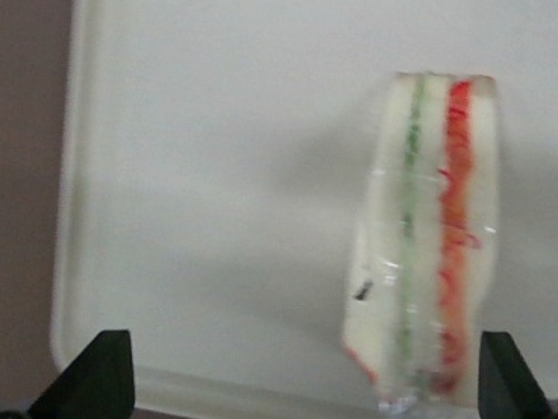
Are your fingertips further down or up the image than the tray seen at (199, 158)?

down

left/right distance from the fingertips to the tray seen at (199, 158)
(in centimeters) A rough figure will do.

left: 7 cm

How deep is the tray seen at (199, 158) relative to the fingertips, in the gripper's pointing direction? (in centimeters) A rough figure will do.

14 cm

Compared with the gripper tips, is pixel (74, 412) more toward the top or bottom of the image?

bottom

